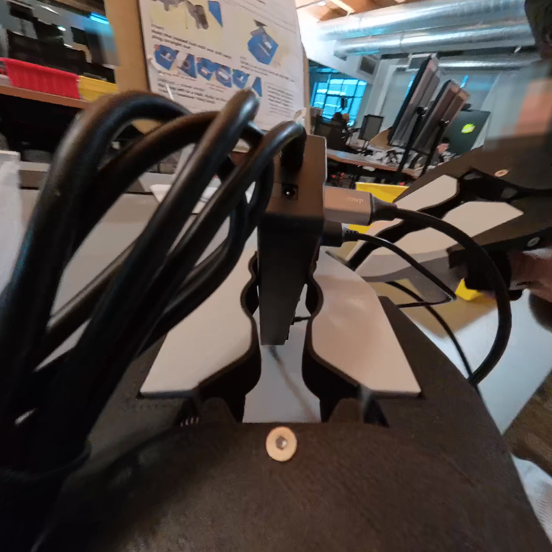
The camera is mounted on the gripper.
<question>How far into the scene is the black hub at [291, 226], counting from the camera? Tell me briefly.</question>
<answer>Estimated at 78 mm.</answer>
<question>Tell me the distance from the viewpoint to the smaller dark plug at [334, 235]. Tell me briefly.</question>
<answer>That's 119 mm.</answer>
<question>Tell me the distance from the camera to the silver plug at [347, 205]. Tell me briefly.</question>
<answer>That's 107 mm.</answer>
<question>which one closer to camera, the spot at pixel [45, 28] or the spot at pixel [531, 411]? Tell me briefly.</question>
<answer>The spot at pixel [531, 411], I think.</answer>
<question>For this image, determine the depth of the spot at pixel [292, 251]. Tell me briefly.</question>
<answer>I'd say 88 mm.</answer>
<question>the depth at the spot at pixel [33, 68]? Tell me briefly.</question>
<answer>About 1202 mm.</answer>
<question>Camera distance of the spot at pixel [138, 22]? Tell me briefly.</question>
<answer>It's 341 mm away.</answer>
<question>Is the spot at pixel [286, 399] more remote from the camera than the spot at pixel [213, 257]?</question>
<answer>Yep</answer>
